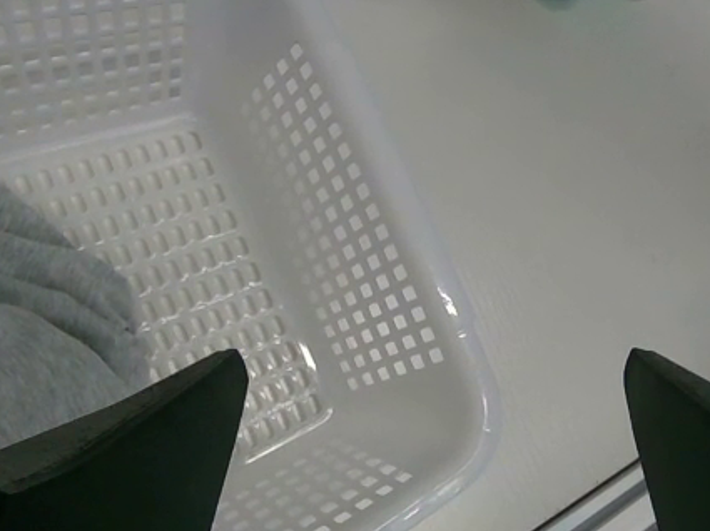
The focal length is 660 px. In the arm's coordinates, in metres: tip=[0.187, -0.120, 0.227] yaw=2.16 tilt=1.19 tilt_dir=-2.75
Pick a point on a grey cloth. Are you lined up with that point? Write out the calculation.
Grey cloth: at (22, 343)
Spot straight below the gripper: (247, 417)
Gap right in the picture ≈ -0.098 m
Gap up in the picture ≈ 0.020 m
Picture right, in the arm's axes = (cos(yaw), sin(yaw)) = (cos(2.16), sin(2.16)) = (-0.556, 0.831)
Picture up, in the arm's axes = (-sin(yaw), cos(yaw)) = (-0.831, -0.556)
Move = gap right × picture right + gap up × picture up = -0.098 × (-0.556, 0.831) + 0.020 × (-0.831, -0.556) = (0.038, -0.093) m
Target = tip + move = (0.187, -0.120) + (0.038, -0.093) = (0.225, -0.213) m
Distance to move = √(0.038² + (-0.093)²) = 0.100 m
Lined up (within 0.02 m)? 0.100 ≥ 0.02, so no
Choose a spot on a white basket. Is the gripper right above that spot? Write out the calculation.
White basket: at (156, 84)
Spot straight below the gripper: (247, 417)
Gap right in the picture ≈ -0.064 m
Gap up in the picture ≈ 0.160 m
Picture right, in the arm's axes = (cos(yaw), sin(yaw)) = (cos(2.16), sin(2.16)) = (-0.556, 0.831)
Picture up, in the arm's axes = (-sin(yaw), cos(yaw)) = (-0.831, -0.556)
Move = gap right × picture right + gap up × picture up = -0.064 × (-0.556, 0.831) + 0.160 × (-0.831, -0.556) = (-0.097, -0.142) m
Target = tip + move = (0.187, -0.120) + (-0.097, -0.142) = (0.090, -0.262) m
Distance to move = √((-0.097)² + (-0.142)²) = 0.172 m
Lined up (within 0.02 m)? 0.172 ≥ 0.02, so no
